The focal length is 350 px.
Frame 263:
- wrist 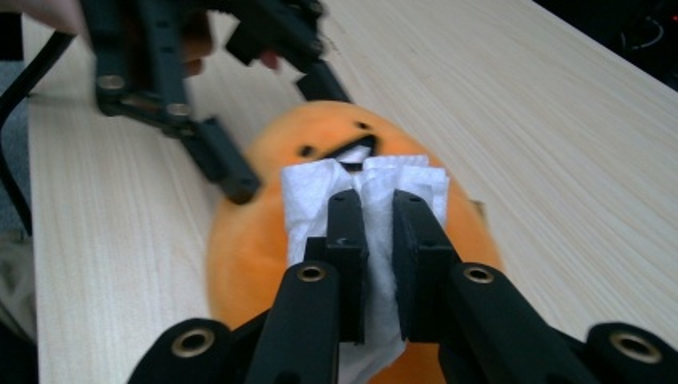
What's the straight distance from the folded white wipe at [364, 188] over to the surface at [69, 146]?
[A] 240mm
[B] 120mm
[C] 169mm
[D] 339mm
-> [A] 240mm
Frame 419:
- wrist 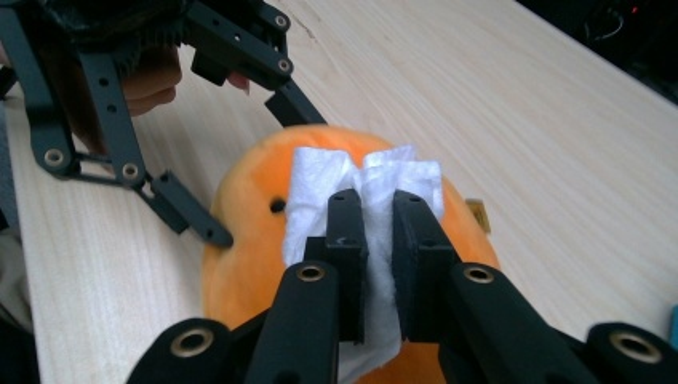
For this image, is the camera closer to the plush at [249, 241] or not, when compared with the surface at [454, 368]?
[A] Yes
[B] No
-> [B] No
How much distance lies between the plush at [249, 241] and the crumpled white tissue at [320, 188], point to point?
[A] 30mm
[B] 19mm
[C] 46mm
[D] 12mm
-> [A] 30mm
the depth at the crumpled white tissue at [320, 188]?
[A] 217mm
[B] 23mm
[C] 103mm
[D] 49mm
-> [C] 103mm
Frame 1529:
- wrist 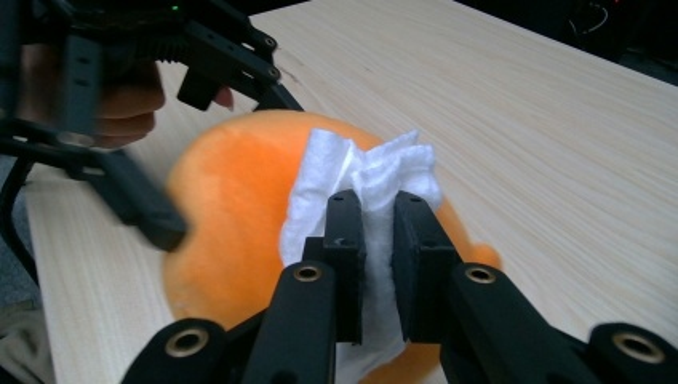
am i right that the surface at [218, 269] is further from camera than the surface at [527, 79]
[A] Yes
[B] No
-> [B] No
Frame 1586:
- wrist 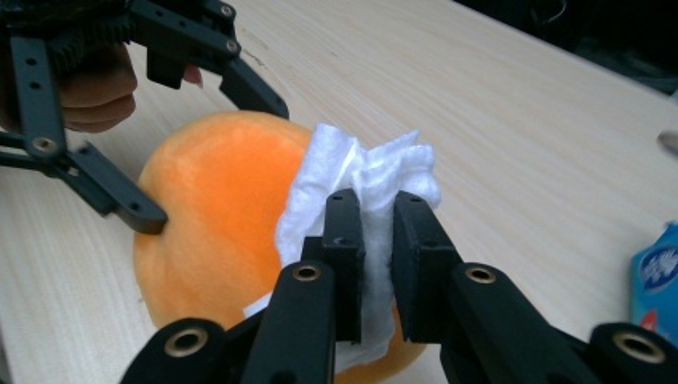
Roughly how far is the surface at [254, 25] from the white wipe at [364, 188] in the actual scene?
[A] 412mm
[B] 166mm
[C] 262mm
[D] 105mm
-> [A] 412mm
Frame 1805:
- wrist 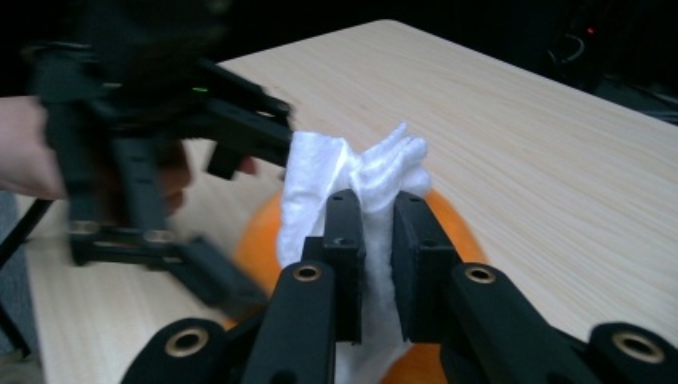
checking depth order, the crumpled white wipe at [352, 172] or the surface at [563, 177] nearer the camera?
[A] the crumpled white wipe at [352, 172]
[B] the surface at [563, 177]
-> [A] the crumpled white wipe at [352, 172]
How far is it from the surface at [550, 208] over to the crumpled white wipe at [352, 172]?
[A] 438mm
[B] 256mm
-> [B] 256mm
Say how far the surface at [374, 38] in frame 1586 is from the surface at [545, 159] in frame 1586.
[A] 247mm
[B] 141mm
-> [A] 247mm
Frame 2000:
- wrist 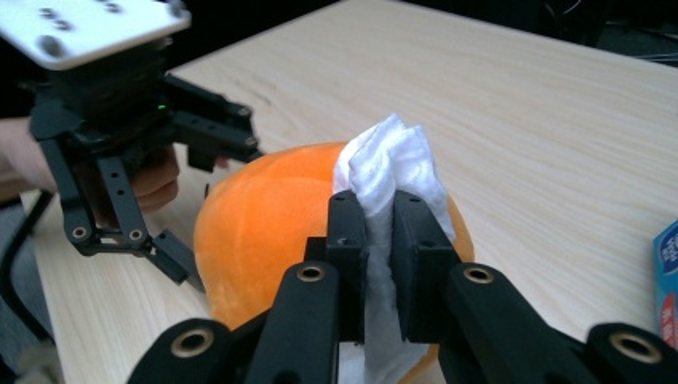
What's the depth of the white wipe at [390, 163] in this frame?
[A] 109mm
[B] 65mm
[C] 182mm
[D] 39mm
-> [A] 109mm
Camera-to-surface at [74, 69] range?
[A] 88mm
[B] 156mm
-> [B] 156mm
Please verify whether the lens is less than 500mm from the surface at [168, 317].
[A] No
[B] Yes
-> [B] Yes
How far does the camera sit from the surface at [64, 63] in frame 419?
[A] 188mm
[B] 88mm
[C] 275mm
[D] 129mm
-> [D] 129mm
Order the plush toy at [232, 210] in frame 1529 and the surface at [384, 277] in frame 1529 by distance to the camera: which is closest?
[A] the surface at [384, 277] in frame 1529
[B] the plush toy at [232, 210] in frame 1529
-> [A] the surface at [384, 277] in frame 1529
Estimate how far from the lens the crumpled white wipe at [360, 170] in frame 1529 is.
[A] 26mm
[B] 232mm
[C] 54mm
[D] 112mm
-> [D] 112mm
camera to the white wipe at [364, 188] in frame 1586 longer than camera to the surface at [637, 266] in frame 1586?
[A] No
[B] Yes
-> [A] No
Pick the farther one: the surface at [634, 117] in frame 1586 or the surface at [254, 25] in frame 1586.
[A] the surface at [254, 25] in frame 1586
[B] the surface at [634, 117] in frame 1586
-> [A] the surface at [254, 25] in frame 1586
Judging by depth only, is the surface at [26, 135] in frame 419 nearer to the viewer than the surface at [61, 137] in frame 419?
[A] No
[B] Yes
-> [A] No
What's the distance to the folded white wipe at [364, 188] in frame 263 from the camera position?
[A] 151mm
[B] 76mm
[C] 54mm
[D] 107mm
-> [D] 107mm
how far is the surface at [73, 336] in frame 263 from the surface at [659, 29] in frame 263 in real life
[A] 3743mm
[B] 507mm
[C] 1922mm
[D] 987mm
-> [C] 1922mm
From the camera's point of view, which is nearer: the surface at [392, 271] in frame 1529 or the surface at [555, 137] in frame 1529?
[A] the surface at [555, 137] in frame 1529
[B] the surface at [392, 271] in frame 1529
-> [B] the surface at [392, 271] in frame 1529
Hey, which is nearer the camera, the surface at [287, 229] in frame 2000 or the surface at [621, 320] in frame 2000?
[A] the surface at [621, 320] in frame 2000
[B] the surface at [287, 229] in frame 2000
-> [B] the surface at [287, 229] in frame 2000
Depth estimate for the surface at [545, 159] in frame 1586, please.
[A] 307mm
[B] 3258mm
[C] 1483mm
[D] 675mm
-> [A] 307mm
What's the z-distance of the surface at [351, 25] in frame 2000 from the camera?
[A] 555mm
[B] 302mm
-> [A] 555mm
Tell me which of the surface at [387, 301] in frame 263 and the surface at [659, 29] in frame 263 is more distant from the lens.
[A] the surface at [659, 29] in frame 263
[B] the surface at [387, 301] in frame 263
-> [A] the surface at [659, 29] in frame 263
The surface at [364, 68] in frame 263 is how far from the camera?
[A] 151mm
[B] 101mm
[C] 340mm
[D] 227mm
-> [C] 340mm
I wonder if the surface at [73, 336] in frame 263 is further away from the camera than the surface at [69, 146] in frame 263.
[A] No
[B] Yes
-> [A] No
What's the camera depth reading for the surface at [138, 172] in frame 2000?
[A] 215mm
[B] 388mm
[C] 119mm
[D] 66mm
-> [A] 215mm
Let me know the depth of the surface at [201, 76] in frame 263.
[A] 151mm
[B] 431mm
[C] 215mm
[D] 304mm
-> [D] 304mm
